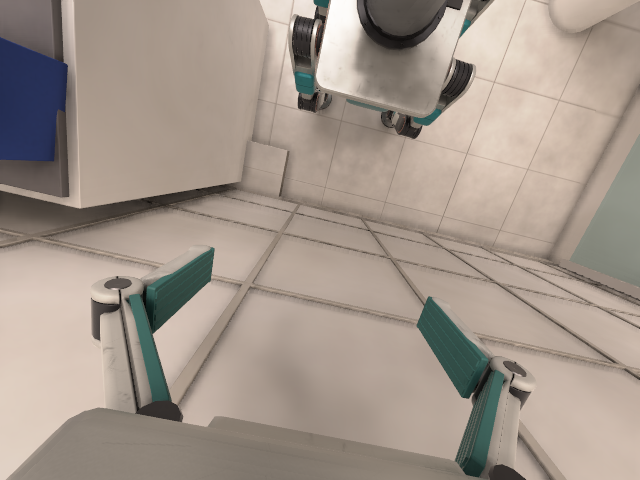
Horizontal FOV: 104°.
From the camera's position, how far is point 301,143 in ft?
3.771

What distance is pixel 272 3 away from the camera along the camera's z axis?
1004 millimetres

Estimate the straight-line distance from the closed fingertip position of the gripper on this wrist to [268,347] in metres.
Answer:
0.129

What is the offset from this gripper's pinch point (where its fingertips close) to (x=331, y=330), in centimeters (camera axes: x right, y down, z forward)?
(1.4, 8.0, 14.1)

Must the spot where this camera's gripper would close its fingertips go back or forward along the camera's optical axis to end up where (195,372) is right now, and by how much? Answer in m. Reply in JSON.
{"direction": "forward", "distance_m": 0.035}

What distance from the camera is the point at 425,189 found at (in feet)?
3.937

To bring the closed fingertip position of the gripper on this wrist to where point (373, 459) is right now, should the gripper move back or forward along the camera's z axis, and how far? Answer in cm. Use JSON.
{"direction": "back", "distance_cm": 12.4}

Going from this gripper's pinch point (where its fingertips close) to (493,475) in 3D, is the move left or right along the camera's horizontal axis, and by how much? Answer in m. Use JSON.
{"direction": "right", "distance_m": 0.036}

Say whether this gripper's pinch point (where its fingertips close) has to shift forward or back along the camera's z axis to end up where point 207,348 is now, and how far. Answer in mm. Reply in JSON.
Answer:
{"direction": "forward", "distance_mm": 61}

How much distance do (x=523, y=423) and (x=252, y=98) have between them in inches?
47.00

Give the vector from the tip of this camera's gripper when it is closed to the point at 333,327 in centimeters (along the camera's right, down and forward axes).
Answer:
(1.7, 7.9, 14.7)

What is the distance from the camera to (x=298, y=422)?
0.191 meters

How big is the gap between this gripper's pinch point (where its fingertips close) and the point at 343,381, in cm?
12.6

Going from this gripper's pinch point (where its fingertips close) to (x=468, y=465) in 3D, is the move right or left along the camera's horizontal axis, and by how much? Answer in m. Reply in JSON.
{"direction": "right", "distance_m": 0.041}

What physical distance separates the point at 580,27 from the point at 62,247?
5.686 feet

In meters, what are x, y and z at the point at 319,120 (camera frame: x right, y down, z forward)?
(-0.002, -0.536, 1.122)

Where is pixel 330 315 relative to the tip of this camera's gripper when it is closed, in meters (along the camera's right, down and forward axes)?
(0.014, 0.071, 0.172)

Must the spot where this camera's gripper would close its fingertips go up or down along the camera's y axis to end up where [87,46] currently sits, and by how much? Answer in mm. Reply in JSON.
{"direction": "up", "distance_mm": 295}

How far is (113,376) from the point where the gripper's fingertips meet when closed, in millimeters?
114

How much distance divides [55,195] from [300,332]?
16.14 inches
